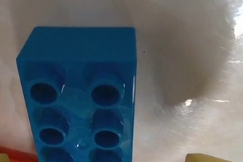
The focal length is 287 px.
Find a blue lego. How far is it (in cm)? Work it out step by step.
Pixel: (81, 111)
Edges: (28, 117), (134, 118)
Size in the image = sqrt((134 - 28)^2 + (118 - 117)^2) = 106 px
Actual size ≈ 3.1 cm
Distance = focal length * actual size / size in the image = 287 * 3.1 / 106 = 8.4 cm
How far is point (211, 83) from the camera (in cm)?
9.5
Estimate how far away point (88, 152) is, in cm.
9.0
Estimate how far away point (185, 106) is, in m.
0.102
